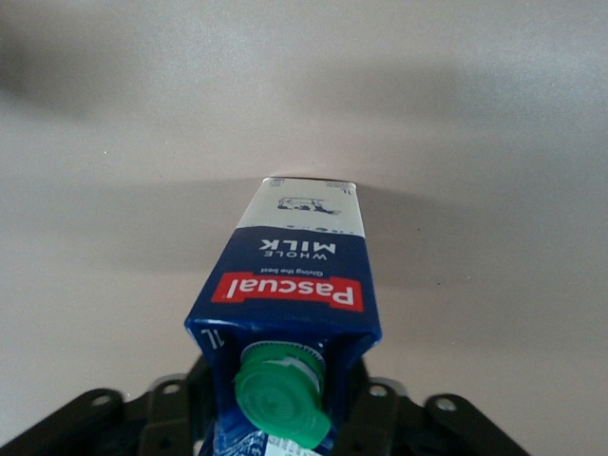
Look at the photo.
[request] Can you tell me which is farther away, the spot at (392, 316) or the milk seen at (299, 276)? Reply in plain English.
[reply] Looks like the spot at (392, 316).
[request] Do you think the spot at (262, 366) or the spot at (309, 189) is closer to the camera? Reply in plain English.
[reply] The spot at (262, 366) is closer to the camera.
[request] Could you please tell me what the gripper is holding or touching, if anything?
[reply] A carton of milk
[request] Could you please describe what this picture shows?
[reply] A blue and white carton of Pascual whole milk with a green cap is between the black fingers of a gripper, against a plain pale surface.
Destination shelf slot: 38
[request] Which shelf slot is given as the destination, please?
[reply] The destination is shelf slot 38.
